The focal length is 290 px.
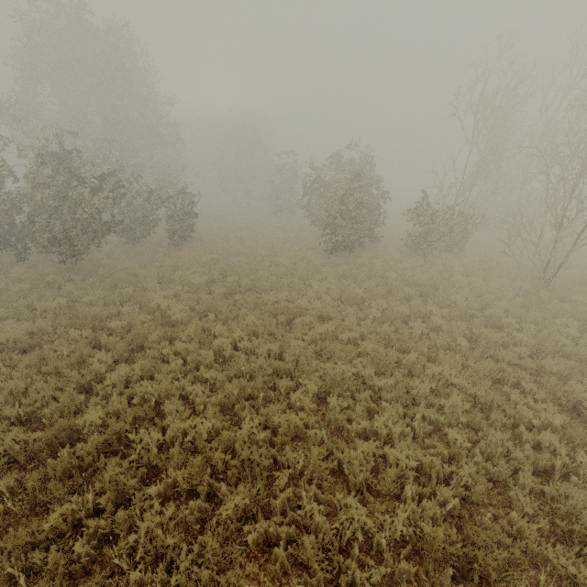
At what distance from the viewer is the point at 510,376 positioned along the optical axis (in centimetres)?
738

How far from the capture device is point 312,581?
377cm

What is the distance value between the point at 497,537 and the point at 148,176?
30982mm

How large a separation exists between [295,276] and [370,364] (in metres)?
7.37

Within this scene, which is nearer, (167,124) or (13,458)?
(13,458)

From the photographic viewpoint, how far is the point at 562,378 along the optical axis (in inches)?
280

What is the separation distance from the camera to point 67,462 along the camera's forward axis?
16.5 ft

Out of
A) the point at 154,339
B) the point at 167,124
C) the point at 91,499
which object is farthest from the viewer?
the point at 167,124

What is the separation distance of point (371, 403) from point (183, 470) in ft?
12.8

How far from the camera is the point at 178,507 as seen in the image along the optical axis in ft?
15.1

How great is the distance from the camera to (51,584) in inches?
146

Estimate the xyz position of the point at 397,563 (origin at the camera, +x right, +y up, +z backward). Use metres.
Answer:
(1.30, -3.37, -3.66)

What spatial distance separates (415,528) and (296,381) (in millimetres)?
3624

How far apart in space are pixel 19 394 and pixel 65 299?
18.8 ft

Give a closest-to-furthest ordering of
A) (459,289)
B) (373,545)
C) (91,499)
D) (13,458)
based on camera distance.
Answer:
(373,545)
(91,499)
(13,458)
(459,289)

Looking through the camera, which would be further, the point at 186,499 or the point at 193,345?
the point at 193,345

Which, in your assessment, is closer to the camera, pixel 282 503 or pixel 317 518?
pixel 317 518

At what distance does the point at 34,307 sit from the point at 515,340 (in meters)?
16.5

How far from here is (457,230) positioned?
61.9 feet

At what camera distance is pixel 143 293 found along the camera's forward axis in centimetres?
1159

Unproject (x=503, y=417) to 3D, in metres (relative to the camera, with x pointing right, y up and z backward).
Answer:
(4.30, -2.54, -6.00)

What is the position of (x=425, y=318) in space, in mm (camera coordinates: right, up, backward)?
(4709, -902, -10500)

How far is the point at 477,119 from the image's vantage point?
60.8ft
